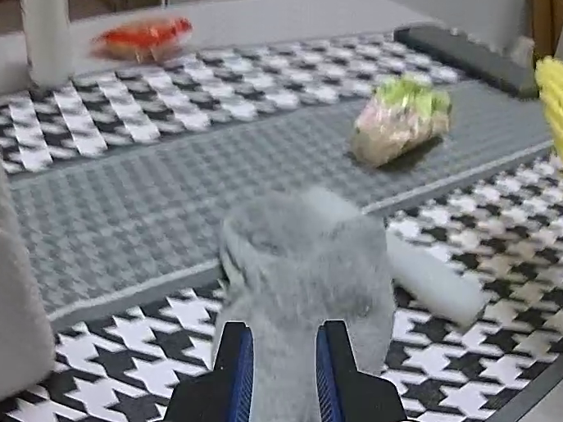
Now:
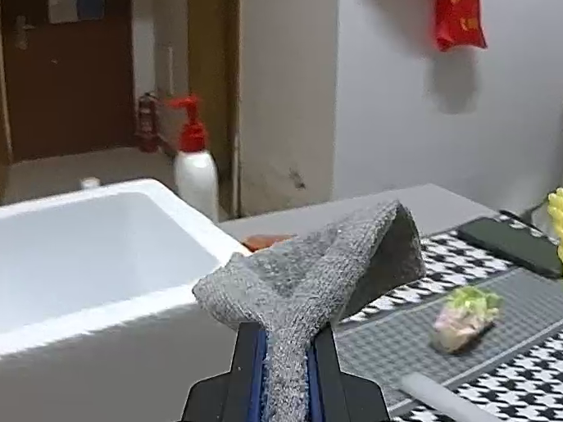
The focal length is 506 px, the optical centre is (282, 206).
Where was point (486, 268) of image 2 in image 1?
[431, 76]
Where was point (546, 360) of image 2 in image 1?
[517, 193]
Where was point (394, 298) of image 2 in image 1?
[302, 95]
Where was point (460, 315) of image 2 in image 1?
[393, 112]
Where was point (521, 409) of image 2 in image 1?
[485, 259]
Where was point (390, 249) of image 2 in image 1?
moved
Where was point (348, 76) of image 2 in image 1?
out of view
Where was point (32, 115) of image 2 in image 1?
out of view
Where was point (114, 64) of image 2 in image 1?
out of view
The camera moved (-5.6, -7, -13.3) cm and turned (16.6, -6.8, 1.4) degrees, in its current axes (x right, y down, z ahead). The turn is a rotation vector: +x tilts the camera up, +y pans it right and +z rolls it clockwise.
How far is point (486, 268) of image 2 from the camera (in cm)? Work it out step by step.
In image 1: (431, 76)
Lens distortion: too large to triangulate
Estimated depth ≈ 57.4 cm
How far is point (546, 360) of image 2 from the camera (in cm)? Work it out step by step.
In image 1: (517, 193)
Lens distortion: too large to triangulate
Estimated depth ≈ 40.6 cm
